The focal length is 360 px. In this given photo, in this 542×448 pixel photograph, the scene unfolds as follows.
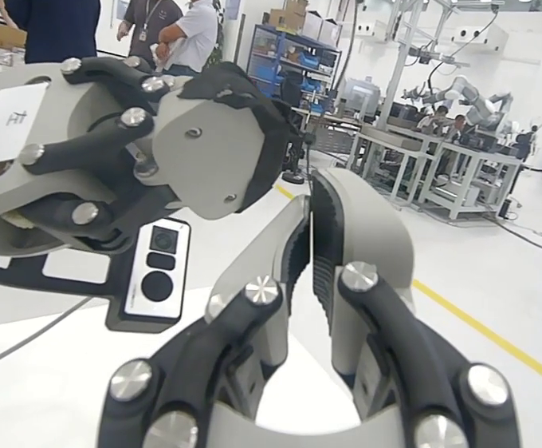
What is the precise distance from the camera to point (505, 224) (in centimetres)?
411.8

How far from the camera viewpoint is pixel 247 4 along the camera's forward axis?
16.326 feet

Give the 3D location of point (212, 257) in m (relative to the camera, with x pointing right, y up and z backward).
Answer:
(-0.333, -0.185, -2.209)

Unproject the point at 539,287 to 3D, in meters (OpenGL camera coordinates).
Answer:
(2.156, -0.498, -2.661)

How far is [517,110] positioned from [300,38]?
427.2 centimetres

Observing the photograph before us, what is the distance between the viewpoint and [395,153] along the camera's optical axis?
4.458m

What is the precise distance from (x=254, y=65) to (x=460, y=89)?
325.1cm

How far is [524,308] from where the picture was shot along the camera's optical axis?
7.560ft

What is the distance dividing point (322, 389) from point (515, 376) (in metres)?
1.711

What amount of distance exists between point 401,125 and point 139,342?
4.515 m

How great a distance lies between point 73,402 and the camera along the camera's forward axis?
421mm

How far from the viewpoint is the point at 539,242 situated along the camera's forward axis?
372.2 cm

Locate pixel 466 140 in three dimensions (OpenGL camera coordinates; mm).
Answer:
(2175, 934, -3623)

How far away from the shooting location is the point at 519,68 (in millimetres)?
5809

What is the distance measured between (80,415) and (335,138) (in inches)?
185.05

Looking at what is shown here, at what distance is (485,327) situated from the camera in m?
2.006

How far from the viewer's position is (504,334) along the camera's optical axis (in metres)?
1.986
